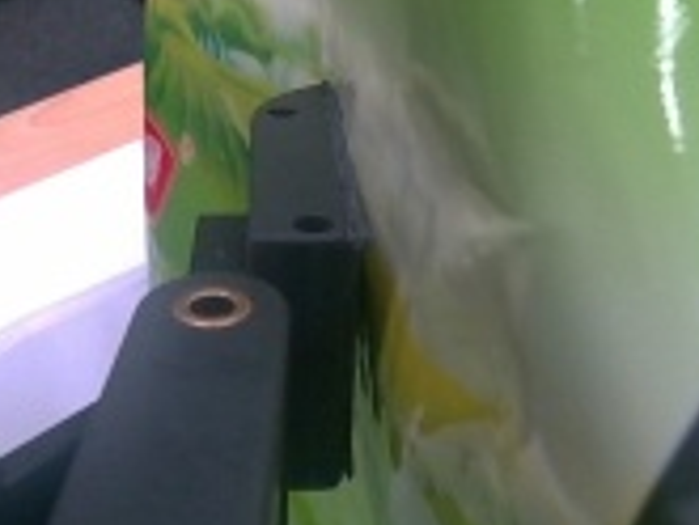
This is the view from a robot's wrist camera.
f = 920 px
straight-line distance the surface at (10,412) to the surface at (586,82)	139 millimetres
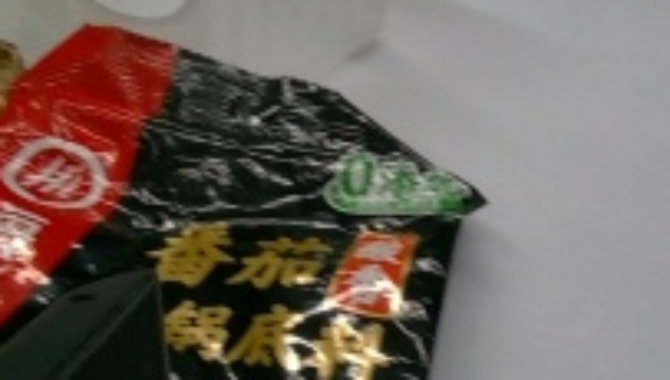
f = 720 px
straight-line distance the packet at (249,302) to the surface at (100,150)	71 millimetres
